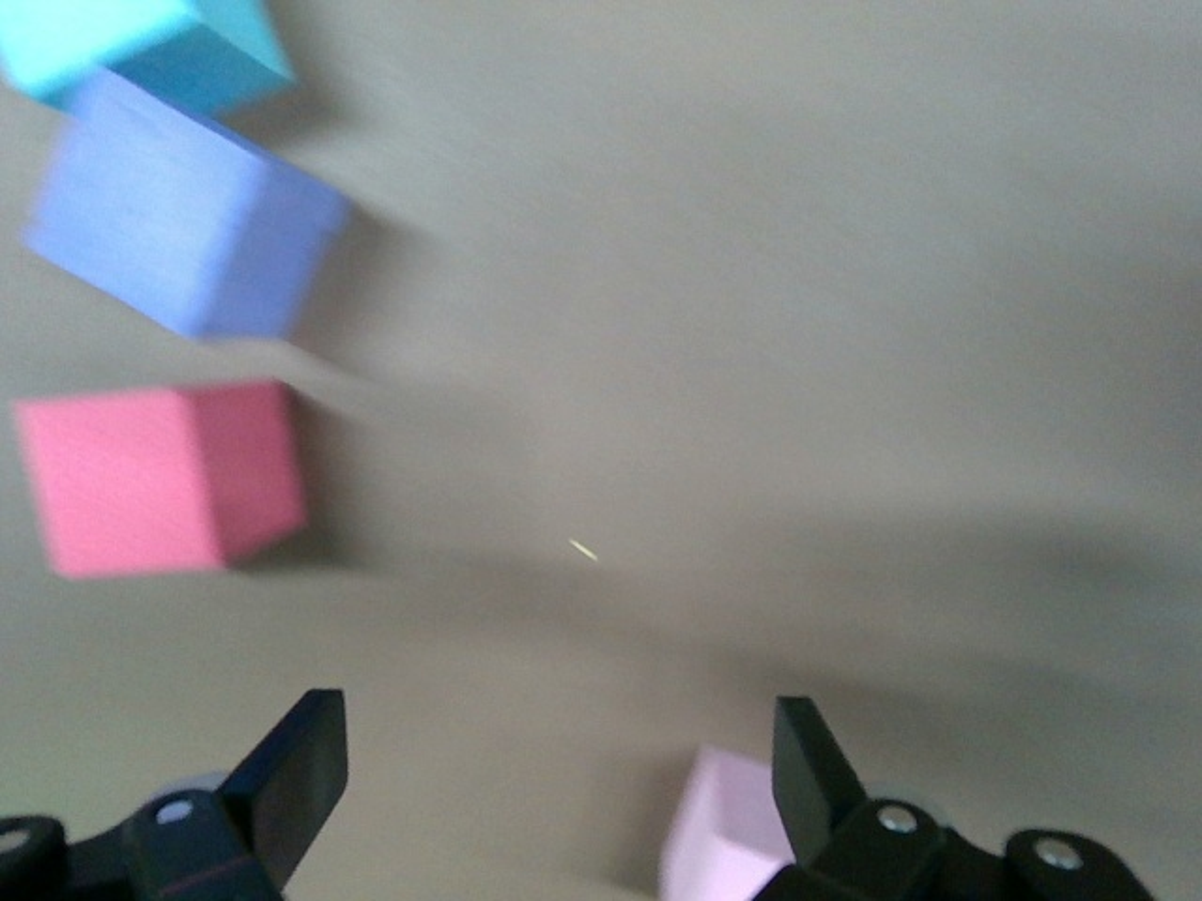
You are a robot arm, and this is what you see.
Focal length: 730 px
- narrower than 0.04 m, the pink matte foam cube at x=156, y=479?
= No
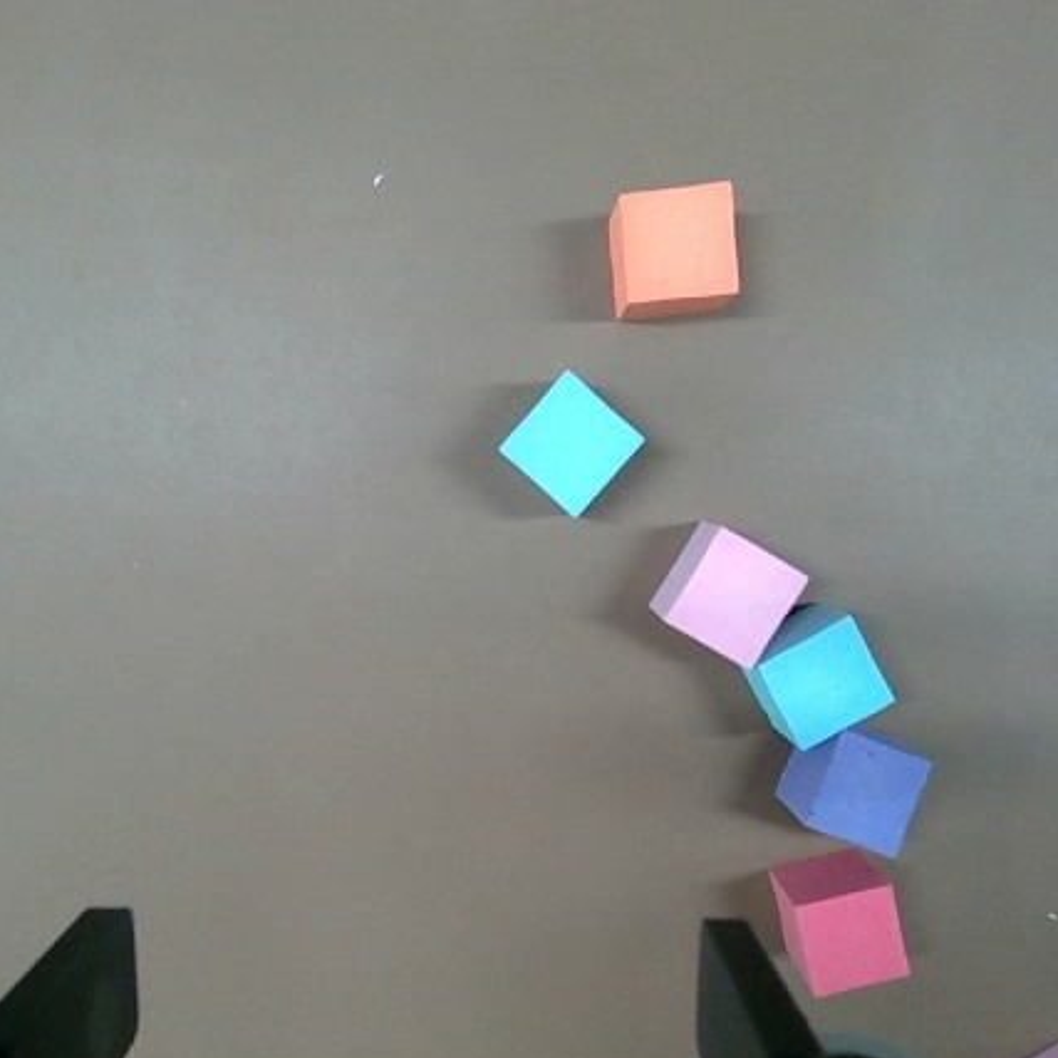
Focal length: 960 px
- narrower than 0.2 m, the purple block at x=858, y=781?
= Yes
